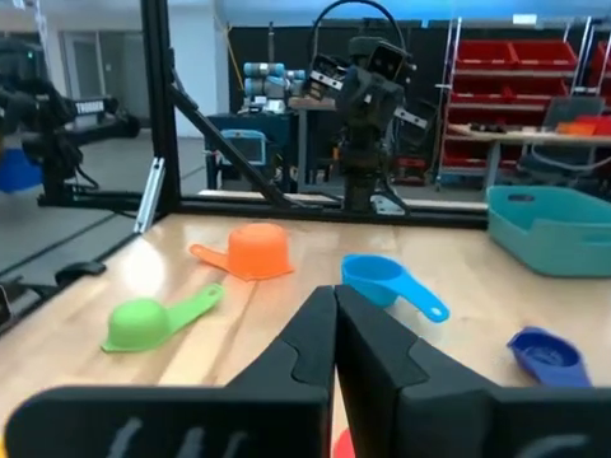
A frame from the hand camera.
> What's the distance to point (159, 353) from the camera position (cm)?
37.2 cm
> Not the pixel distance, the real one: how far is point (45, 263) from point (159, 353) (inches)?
97.1 in
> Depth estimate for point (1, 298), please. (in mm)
388 mm
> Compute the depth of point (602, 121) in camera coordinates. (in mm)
2956 mm
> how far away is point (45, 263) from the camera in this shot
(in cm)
238.5 cm
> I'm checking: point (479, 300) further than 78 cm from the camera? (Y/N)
N
